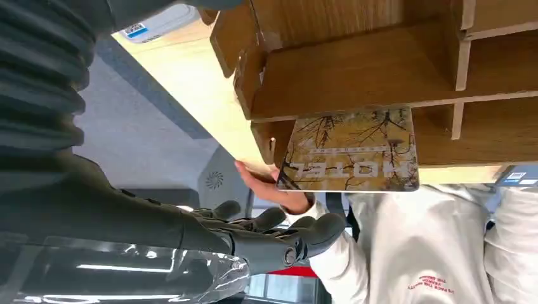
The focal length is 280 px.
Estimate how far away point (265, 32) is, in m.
0.17
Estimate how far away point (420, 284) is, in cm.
74.3
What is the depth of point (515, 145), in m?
0.12
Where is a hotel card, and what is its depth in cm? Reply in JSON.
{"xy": [349, 148], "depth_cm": 11.7}
